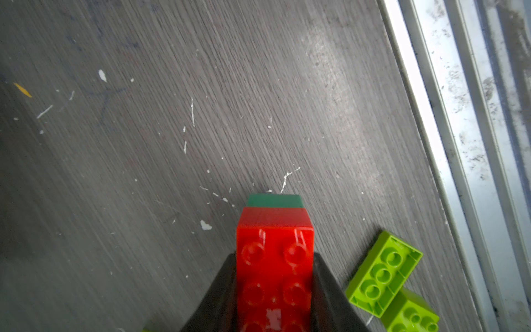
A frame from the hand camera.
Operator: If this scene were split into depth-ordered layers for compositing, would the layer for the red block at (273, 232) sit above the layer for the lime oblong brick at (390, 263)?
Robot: yes
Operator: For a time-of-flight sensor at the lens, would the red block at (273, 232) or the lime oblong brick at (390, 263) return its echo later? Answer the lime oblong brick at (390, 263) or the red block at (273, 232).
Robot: the lime oblong brick
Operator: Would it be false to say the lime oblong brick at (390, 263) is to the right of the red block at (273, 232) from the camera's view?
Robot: no
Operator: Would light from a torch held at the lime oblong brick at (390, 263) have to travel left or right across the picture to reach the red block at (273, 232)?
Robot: left
